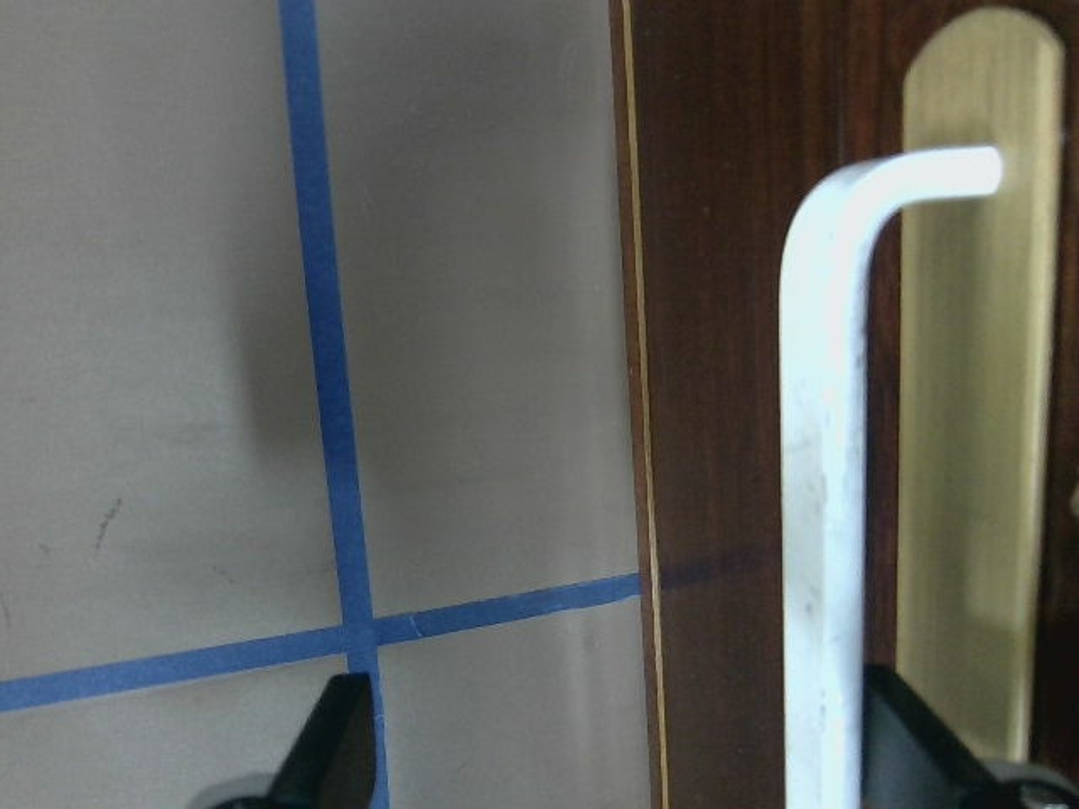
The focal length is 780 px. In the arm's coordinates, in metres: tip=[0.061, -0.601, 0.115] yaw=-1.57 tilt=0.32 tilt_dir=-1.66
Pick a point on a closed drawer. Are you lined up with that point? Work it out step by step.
Closed drawer: pixel (724, 337)
Going straight down, the gripper lands at: (474, 527)
Offset right in the image: about 0.058 m
Offset up in the image: about 0.068 m
Image right, in the arm's axes = (cos(yaw), sin(yaw)) = (cos(-1.57), sin(-1.57)) = (0.001, -1.000)
Image up, in the arm's axes = (-sin(yaw), cos(yaw)) = (1.000, 0.001)
Move = offset right * image right + offset up * image up = 0.058 * (0.001, -1.000) + 0.068 * (1.000, 0.001) = (0.068, -0.058) m
Target = tip + move = (0.061, -0.601) + (0.068, -0.058) = (0.129, -0.659) m
Distance to move = sqrt(0.068^2 + (-0.058)^2) = 0.089 m
Lined up (within 0.02 m)? 0.089 >= 0.02, so no
